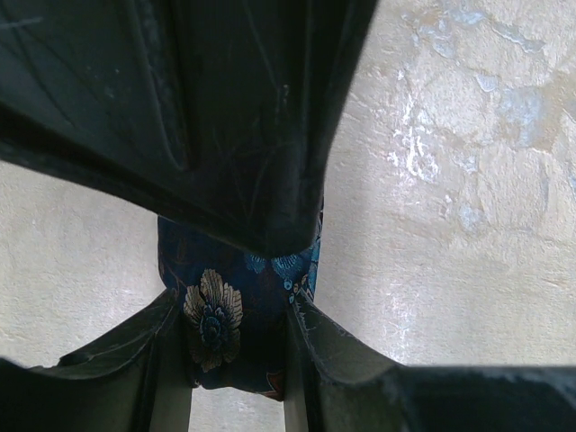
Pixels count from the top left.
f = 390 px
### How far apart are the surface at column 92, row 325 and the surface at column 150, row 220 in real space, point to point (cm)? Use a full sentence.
As the crow flies, the surface at column 92, row 325 to the surface at column 150, row 220 is 5.3 cm.

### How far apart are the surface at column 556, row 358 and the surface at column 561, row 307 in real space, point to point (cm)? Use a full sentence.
As the crow flies, the surface at column 556, row 358 to the surface at column 561, row 307 is 2.3 cm.

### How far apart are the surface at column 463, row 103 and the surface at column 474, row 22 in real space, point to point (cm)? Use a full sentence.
As the crow flies, the surface at column 463, row 103 to the surface at column 474, row 22 is 3.1 cm.

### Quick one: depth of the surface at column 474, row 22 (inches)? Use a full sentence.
The camera is separated from the surface at column 474, row 22 by 6.1 in.

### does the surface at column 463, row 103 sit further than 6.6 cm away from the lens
yep

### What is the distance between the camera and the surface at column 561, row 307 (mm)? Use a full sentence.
The surface at column 561, row 307 has a depth from the camera of 171 mm.

